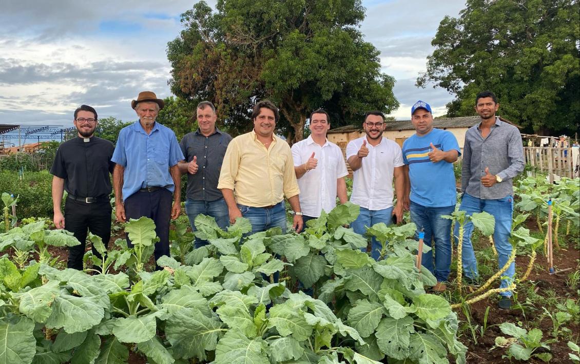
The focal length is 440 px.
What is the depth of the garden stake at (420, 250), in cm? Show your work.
Endpoints: (422, 229), (419, 270)
True size ≈ 29.9 cm
Apparent size = √((422 - 419)² + (270 - 229)²) = 41 px
Depth = focal length · true size / apparent size = 440 · 29.9 / 41 = 320.9 cm
